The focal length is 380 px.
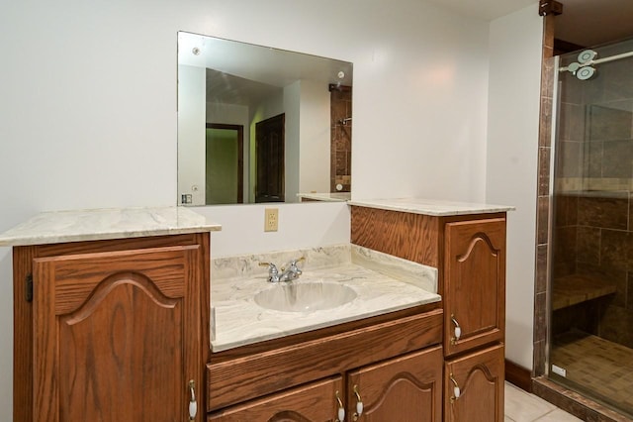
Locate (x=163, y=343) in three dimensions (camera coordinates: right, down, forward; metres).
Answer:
(-0.40, 0.34, 0.98)

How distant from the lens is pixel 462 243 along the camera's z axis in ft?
5.01

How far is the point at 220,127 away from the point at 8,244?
992 millimetres

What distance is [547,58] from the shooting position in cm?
221

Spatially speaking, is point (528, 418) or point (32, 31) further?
point (528, 418)

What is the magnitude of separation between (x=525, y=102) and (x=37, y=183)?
2.52 m

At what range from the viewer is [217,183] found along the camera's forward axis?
1661mm

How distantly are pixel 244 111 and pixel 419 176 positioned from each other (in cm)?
111

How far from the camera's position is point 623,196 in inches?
86.7

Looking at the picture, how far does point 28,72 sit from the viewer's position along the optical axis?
1309 millimetres

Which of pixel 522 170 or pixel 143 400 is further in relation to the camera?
pixel 522 170

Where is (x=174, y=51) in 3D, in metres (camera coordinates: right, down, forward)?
(-0.58, -0.65, 1.54)

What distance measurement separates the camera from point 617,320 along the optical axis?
2.41 metres

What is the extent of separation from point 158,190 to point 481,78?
2.12m

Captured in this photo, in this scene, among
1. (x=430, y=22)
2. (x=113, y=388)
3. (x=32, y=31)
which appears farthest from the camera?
(x=430, y=22)

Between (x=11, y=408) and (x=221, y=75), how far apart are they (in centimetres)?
148

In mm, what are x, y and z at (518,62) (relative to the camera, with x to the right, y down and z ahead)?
(1248, -912, 2336)

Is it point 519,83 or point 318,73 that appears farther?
point 519,83

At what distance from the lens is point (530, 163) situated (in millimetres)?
2279

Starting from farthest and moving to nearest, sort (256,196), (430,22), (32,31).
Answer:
1. (430,22)
2. (256,196)
3. (32,31)

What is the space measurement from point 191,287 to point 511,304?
2138 millimetres

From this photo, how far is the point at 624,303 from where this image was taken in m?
2.35

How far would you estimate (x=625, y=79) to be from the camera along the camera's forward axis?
2.01 meters
